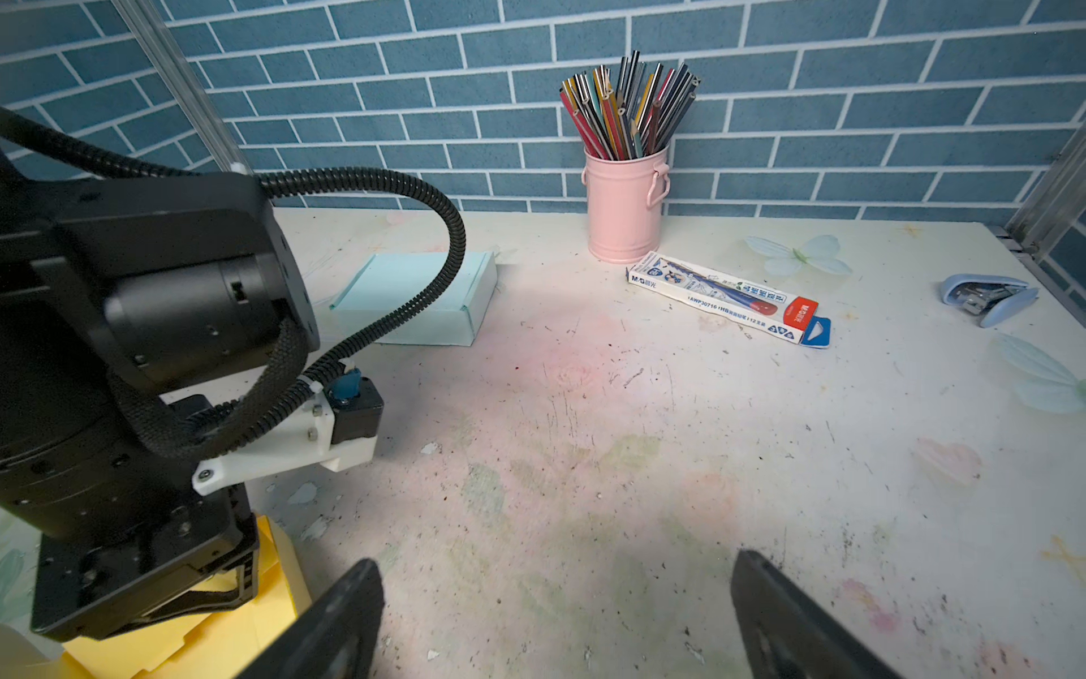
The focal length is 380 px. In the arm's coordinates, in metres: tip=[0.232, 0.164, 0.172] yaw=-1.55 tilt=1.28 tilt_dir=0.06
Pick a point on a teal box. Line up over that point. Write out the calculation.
Teal box: pixel (393, 276)
Going straight down, the gripper lands: below the image
Error right in the image ≈ -0.192 m
Error up in the image ≈ 0.339 m
Image right, in the arm's axes = (cos(yaw), sin(yaw)) = (cos(-1.55), sin(-1.55)) = (0.021, -1.000)
Image up, in the arm's axes = (-sin(yaw), cos(yaw)) = (1.000, 0.021)
Move = error right × image right + error up × image up = -0.192 × (0.021, -1.000) + 0.339 × (1.000, 0.021) = (0.335, 0.199) m
Target = tip + move = (0.232, 0.164) + (0.335, 0.199) = (0.567, 0.363) m
Length of the move = √(0.335² + 0.199²) = 0.390 m
Already lined up (within 0.02 m)? 0.390 ≥ 0.02, so no
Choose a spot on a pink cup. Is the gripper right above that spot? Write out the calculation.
Pink cup: pixel (628, 192)
Going straight down, the gripper lands: below the image
Error right in the image ≈ 0.079 m
Error up in the image ≈ 0.385 m
Image right, in the arm's axes = (cos(yaw), sin(yaw)) = (cos(-1.55), sin(-1.55)) = (0.021, -1.000)
Image up, in the arm's axes = (-sin(yaw), cos(yaw)) = (1.000, 0.021)
Move = error right × image right + error up × image up = 0.079 × (0.021, -1.000) + 0.385 × (1.000, 0.021) = (0.387, -0.071) m
Target = tip + move = (0.232, 0.164) + (0.387, -0.071) = (0.619, 0.093) m
Length of the move = √(0.387² + (-0.071)²) = 0.393 m
Lined up (within 0.02 m)? 0.393 ≥ 0.02, so no
